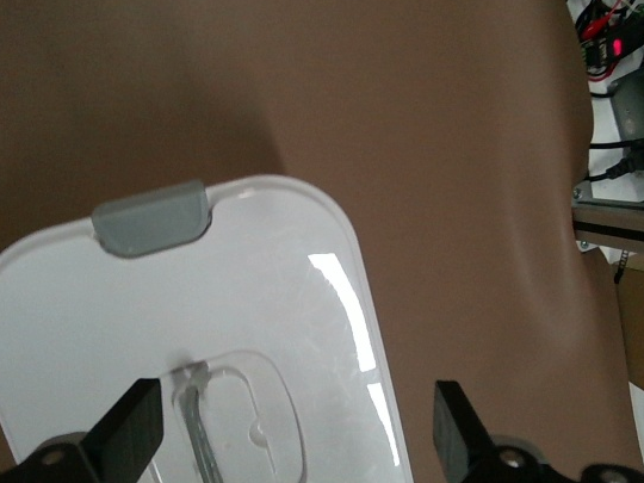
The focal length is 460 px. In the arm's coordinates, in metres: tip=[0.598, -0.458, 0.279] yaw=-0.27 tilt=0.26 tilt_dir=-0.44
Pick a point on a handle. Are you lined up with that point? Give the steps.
Handle: pixel (204, 454)
Going straight down, the gripper lands at: (257, 305)
Error right in the image ≈ -0.038 m
Error up in the image ≈ -0.097 m
Image right, in the arm's axes = (cos(yaw), sin(yaw)) = (cos(-0.27), sin(-0.27)) = (0.964, -0.267)
Image up, in the arm's axes = (-sin(yaw), cos(yaw)) = (0.267, 0.964)
Move = error right * image right + error up * image up = -0.038 * (0.964, -0.267) + (-0.097) * (0.267, 0.964) = (-0.063, -0.083) m
Goal = tip + move = (0.598, -0.458) + (-0.063, -0.083) = (0.535, -0.541) m
Length of the move = sqrt((-0.063)^2 + (-0.083)^2) = 0.104 m
Lined up (within 0.02 m)? 0.104 >= 0.02, so no
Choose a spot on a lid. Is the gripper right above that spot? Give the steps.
Lid: pixel (86, 297)
Going straight down, the gripper lands at: (257, 305)
Error right in the image ≈ -0.096 m
Error up in the image ≈ 0.014 m
Image right, in the arm's axes = (cos(yaw), sin(yaw)) = (cos(-0.27), sin(-0.27)) = (0.964, -0.267)
Image up, in the arm's axes = (-sin(yaw), cos(yaw)) = (0.267, 0.964)
Move = error right * image right + error up * image up = -0.096 * (0.964, -0.267) + 0.014 * (0.267, 0.964) = (-0.089, 0.039) m
Goal = tip + move = (0.598, -0.458) + (-0.089, 0.039) = (0.509, -0.419) m
Length of the move = sqrt((-0.089)^2 + 0.039^2) = 0.097 m
Lined up (within 0.02 m)? 0.097 >= 0.02, so no
